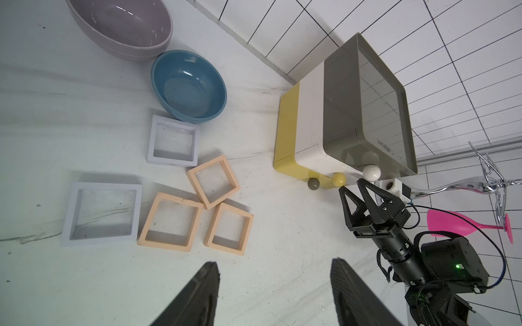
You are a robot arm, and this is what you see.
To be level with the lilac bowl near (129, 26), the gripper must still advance 11.6 inches.
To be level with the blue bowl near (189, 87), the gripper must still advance 11.7 inches.
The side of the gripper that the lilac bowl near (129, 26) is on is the left.
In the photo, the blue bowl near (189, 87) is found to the left of the gripper.
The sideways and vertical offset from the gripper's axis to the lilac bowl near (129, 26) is 8.8 inches to the left and 5.5 inches up.
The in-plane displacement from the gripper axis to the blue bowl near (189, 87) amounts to 5.8 inches to the left and 2.1 inches up.
